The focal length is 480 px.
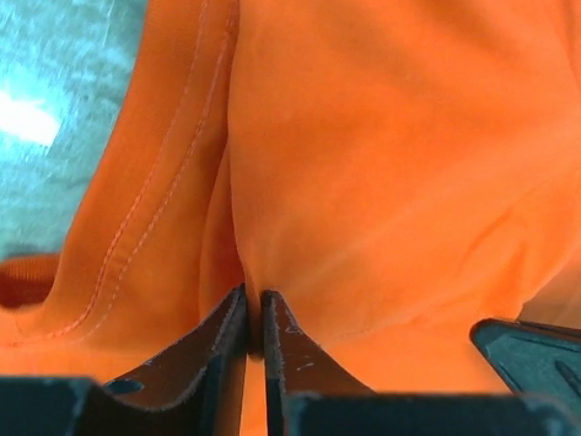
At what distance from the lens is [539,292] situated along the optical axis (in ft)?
0.822

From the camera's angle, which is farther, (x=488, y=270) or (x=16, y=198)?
(x=488, y=270)

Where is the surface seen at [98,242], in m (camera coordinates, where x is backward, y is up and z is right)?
(-0.158, -0.008, -0.064)

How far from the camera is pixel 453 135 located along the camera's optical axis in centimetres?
17.8

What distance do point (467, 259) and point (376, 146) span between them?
0.235ft

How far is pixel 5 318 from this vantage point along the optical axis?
145 mm

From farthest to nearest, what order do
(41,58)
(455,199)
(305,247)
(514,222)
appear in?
(514,222)
(455,199)
(305,247)
(41,58)

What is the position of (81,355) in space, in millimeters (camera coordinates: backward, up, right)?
(-173, -51, -78)

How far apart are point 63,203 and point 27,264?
0.079ft

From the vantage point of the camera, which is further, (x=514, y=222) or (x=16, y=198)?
(x=514, y=222)

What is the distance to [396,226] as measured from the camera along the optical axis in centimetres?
17.9

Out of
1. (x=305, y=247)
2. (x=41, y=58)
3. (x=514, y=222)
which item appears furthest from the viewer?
(x=514, y=222)

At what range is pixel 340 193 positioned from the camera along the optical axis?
6.57 inches

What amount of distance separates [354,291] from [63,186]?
0.111 m

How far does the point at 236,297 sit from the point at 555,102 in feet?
0.472

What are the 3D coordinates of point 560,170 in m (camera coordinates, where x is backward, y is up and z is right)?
(-0.203, 0.020, 0.112)

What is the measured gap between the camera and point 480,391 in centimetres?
25.5

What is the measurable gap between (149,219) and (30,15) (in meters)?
0.070

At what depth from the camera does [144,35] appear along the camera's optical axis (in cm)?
14.4

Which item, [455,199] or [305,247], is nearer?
[305,247]

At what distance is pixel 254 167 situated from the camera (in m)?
0.157

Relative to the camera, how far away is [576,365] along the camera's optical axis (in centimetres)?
20.2

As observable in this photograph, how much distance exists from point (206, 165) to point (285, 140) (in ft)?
0.094
